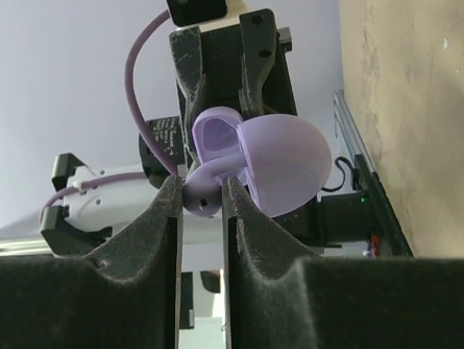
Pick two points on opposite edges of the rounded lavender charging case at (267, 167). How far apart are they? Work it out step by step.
Physical size ≈ 5.1 cm
Endpoints: (200, 159), (328, 175)
Size in the image = √((328 − 200)² + (175 − 159)²) = 129 px
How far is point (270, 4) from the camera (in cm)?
68.5
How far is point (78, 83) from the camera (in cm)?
79.8
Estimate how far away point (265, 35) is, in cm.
24.7
